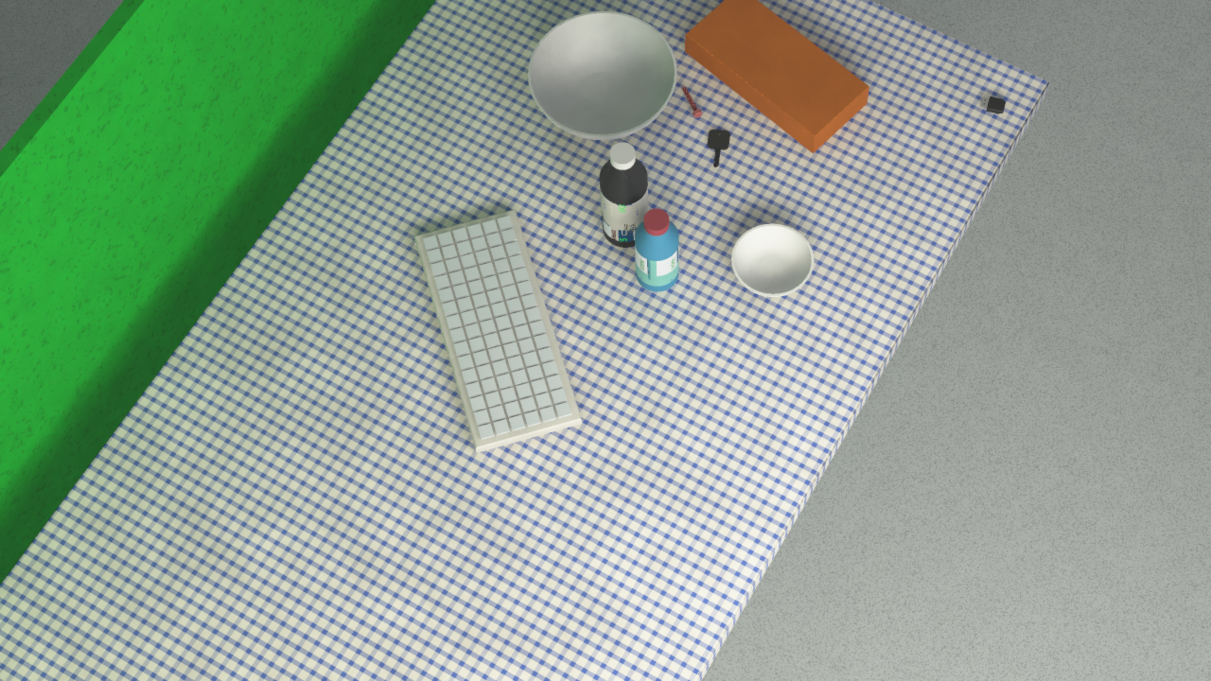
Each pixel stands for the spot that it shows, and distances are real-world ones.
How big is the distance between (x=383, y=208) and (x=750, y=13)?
533 millimetres

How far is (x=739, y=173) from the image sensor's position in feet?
8.945

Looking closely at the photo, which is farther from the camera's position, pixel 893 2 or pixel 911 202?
pixel 893 2

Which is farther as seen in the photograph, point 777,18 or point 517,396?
point 777,18

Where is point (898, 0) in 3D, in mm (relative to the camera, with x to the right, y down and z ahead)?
(487, -566, 3612)

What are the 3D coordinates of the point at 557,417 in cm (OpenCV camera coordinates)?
(-5.7, 9.1, 256.9)

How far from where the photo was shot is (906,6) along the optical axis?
360.6cm

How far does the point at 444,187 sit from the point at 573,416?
0.365 m

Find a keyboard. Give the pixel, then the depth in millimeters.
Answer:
(497, 331), 2622 millimeters

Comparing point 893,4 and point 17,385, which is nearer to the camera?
point 17,385

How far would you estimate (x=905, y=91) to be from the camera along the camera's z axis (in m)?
2.773

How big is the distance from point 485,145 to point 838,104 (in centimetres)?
44.8

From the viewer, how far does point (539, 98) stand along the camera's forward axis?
2.737 metres

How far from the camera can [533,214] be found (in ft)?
8.888

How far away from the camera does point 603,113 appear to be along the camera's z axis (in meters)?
2.767

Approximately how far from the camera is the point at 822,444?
2.559 metres

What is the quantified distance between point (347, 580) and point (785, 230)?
0.680 m

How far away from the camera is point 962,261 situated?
11.122 feet
